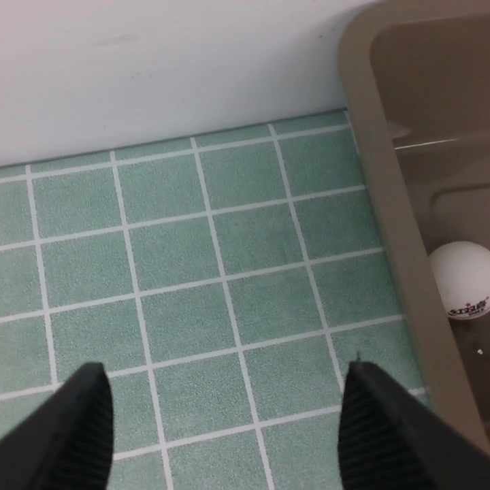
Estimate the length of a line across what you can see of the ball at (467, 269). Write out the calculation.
Real size ~ 4.0 cm
Edges: (458, 241), (482, 315)
Apparent size = sqrt((482 - 458)**2 + (315 - 241)**2) = 78 px
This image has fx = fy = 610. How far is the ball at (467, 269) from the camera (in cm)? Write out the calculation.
Distance from the camera = focal length * real size / apparent size = 610 * 4.0 / 78 = 31.3 cm
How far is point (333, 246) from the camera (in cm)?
34.9
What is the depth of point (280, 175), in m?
0.363
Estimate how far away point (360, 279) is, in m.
0.342
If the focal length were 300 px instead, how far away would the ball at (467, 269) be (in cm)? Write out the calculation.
Distance from the camera = focal length * real size / apparent size = 300 * 4.0 / 78 = 15.4 cm
